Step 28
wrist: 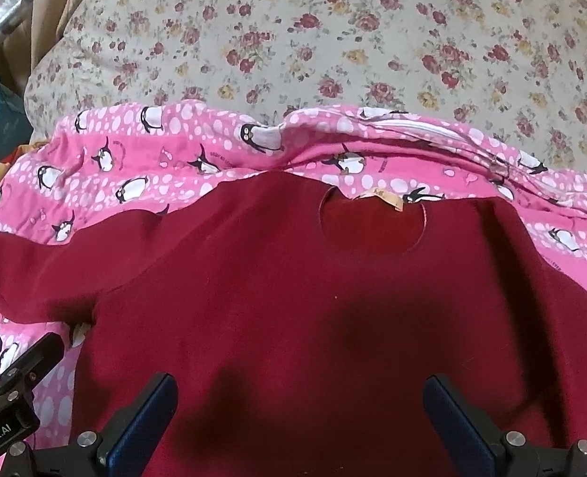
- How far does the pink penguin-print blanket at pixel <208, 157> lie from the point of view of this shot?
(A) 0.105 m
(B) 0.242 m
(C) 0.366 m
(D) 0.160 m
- C
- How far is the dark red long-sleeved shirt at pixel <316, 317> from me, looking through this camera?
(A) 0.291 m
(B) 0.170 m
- B
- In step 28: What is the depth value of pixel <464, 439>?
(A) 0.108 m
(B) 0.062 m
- B
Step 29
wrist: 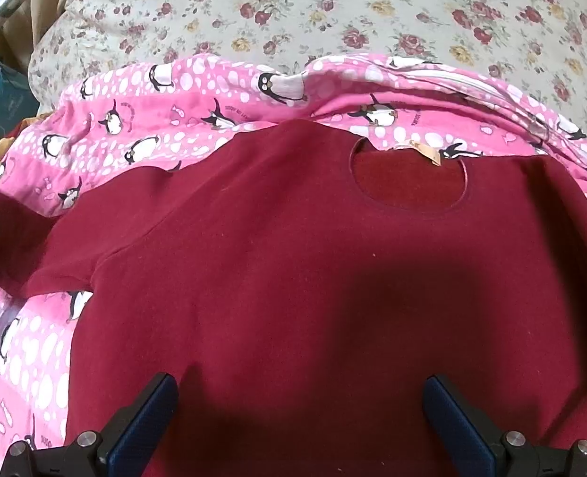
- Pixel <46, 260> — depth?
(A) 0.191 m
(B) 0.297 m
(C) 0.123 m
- A
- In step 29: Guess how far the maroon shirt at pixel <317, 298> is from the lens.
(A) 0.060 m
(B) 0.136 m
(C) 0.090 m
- B
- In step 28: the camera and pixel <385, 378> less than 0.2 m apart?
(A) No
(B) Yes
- B
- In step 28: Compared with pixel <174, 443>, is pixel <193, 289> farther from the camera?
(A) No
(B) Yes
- B
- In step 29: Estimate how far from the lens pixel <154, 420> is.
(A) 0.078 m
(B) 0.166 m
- A
